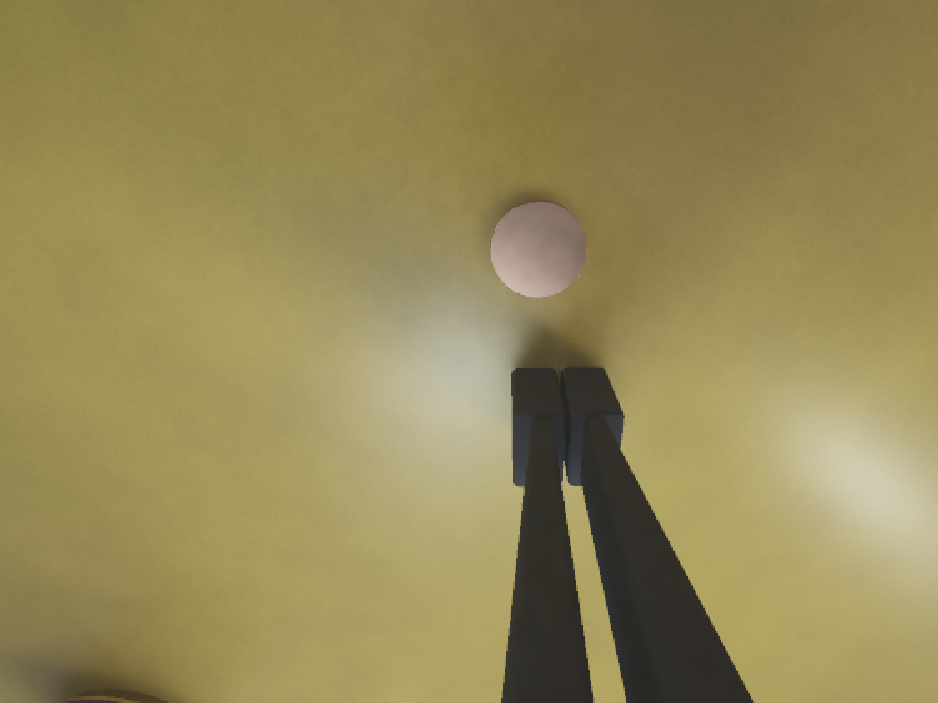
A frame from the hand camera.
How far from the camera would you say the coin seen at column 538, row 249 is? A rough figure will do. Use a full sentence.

The picture puts the coin seen at column 538, row 249 at a depth of 3 inches.

